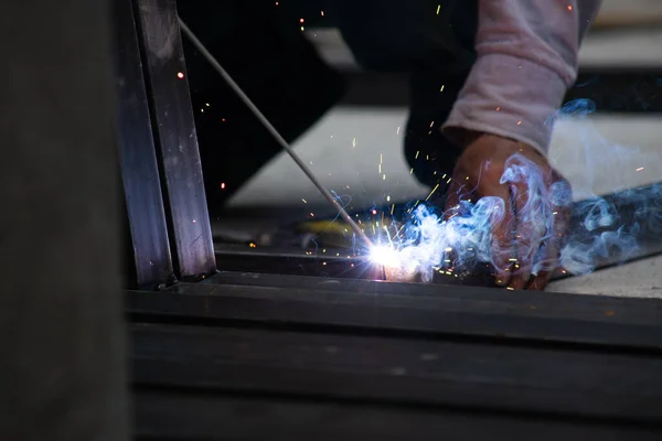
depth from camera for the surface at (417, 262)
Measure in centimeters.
110.3 centimeters.
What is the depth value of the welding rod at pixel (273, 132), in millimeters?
1079 millimeters.
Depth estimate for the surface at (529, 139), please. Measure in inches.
43.6 inches.
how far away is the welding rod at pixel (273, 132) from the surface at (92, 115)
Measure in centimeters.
50.8 centimeters.
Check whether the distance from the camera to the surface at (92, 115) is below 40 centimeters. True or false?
False.
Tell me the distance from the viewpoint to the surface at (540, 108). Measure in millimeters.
1123 millimeters.
